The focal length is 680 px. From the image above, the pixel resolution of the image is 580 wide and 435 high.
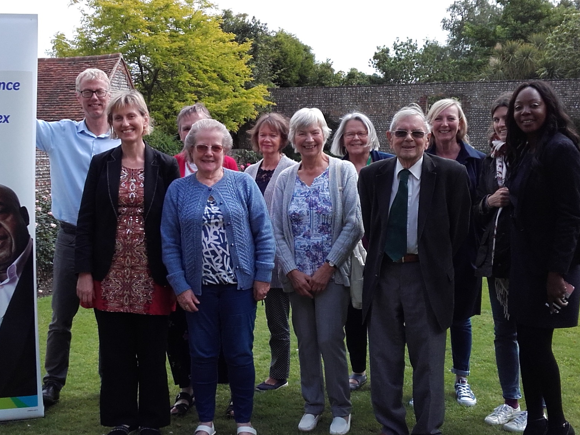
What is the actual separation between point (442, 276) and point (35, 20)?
2.70 m

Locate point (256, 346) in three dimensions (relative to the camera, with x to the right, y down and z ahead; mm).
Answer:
(-306, 1153, 6019)

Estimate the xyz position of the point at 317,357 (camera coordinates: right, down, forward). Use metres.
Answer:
(0.16, 0.82, 4.00)

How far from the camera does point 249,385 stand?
3.77 m

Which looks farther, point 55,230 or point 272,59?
point 272,59

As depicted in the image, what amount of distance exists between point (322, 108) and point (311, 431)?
3254 centimetres

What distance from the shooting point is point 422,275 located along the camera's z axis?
3589 mm

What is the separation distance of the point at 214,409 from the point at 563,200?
7.39ft

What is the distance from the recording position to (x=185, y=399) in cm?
438

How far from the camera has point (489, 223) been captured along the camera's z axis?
3.95m

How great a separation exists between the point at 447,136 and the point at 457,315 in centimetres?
113

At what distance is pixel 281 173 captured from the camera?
13.5 feet

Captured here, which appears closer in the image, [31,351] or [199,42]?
[31,351]

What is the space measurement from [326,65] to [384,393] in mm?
53689

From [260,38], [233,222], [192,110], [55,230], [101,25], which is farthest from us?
[260,38]

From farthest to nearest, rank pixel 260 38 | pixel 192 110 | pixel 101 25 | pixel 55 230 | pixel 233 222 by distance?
pixel 260 38 → pixel 101 25 → pixel 55 230 → pixel 192 110 → pixel 233 222

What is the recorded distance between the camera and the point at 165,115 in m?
31.8

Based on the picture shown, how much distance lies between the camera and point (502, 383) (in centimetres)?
420

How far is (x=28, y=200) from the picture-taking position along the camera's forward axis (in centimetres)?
392

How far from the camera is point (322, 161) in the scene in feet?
13.2

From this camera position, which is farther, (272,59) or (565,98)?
(272,59)

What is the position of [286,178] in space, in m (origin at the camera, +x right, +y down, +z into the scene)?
(-0.02, -0.23, 4.01)

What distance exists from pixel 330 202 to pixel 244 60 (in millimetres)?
32194
